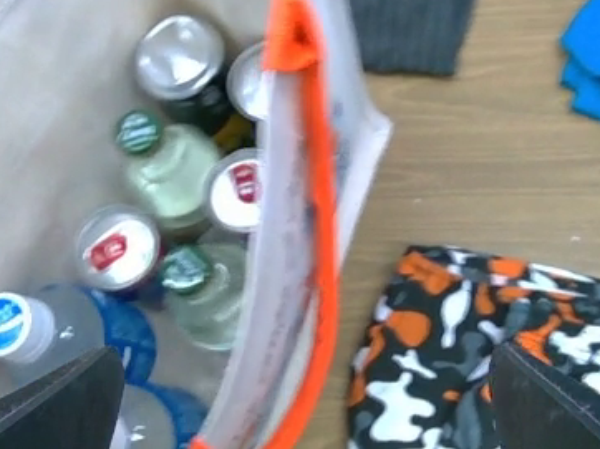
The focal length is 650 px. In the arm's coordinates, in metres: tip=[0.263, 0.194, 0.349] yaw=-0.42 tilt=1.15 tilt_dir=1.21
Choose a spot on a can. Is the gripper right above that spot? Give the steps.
Can: pixel (181, 70)
Spot straight below the gripper: (382, 429)
Error right in the picture ≈ -0.104 m
Error up in the picture ≈ 0.202 m
Picture right, in the arm's axes = (cos(yaw), sin(yaw)) = (cos(-0.42), sin(-0.42)) = (0.913, -0.408)
Picture up, in the arm's axes = (-sin(yaw), cos(yaw)) = (0.408, 0.913)
Move = error right × picture right + error up × picture up = -0.104 × (0.913, -0.408) + 0.202 × (0.408, 0.913) = (-0.013, 0.227) m
Target = tip + move = (0.263, 0.194) + (-0.013, 0.227) = (0.250, 0.421) m
Distance to move = √((-0.013)² + 0.227²) = 0.227 m
Lined up (within 0.02 m)? 0.227 ≥ 0.02, so no
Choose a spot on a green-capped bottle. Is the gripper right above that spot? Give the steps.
Green-capped bottle: pixel (169, 164)
Spot straight below the gripper: (382, 429)
Error right in the picture ≈ -0.112 m
Error up in the picture ≈ 0.148 m
Picture right, in the arm's axes = (cos(yaw), sin(yaw)) = (cos(-0.42), sin(-0.42)) = (0.913, -0.408)
Picture up, in the arm's axes = (-sin(yaw), cos(yaw)) = (0.408, 0.913)
Move = error right × picture right + error up × picture up = -0.112 × (0.913, -0.408) + 0.148 × (0.408, 0.913) = (-0.042, 0.181) m
Target = tip + move = (0.263, 0.194) + (-0.042, 0.181) = (0.221, 0.375) m
Distance to move = √((-0.042)² + 0.181²) = 0.186 m
Lined up (within 0.02 m)? 0.186 ≥ 0.02, so no
